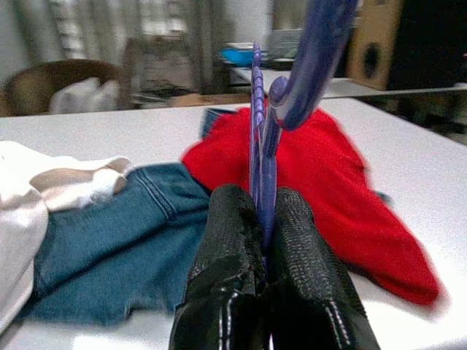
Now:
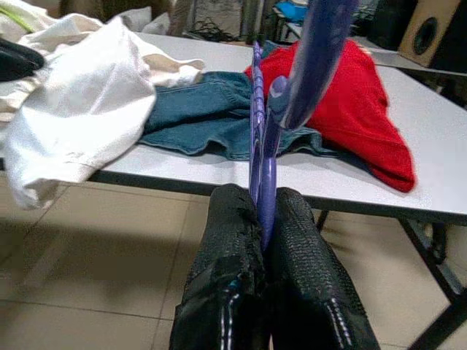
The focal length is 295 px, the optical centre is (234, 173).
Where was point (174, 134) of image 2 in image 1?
[85, 288]
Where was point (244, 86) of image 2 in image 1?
[183, 180]
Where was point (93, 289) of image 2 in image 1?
out of view
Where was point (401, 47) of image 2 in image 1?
[351, 73]
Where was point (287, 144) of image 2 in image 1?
hidden
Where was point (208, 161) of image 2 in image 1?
[137, 332]
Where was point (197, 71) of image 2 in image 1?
[117, 175]
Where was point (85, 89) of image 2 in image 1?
out of view
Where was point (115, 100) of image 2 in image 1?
out of view
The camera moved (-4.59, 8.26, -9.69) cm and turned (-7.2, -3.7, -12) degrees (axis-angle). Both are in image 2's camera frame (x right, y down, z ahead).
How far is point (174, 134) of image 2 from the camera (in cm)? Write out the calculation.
In image 1: (85, 288)
Lens distortion: small
Corrected for the turn = (85, 288) rotated by (7.2, 3.7, 12) degrees = (97, 216)
Parallax in y = 216 - 134 = 82 px
Pixels from centre = 216 - 173 = 43 px
Depth = (focal length * move down - pixels from centre * move ahead) / parallax = (295 * 8.26 - 43 * (-9.69)) / 82 = (2436.7 - (-416.67)) / 82 = 2853.37 / 82 = 34.8 cm
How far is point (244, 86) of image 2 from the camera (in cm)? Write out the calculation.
In image 1: (183, 180)
Lens distortion: small
Corrected for the turn = (183, 180) rotated by (7.2, 3.7, 12) degrees = (206, 134)
Parallax in y = 134 - 86 = 48 px
Pixels from centre = 134 - 173 = -39 px
Depth = (focal length * move down - pixels from centre * move ahead) / parallax = (295 * 8.26 - (-39) * (-9.69)) / 48 = (2436.7 - 377.91) / 48 = 2058.79 / 48 = 42.9 cm
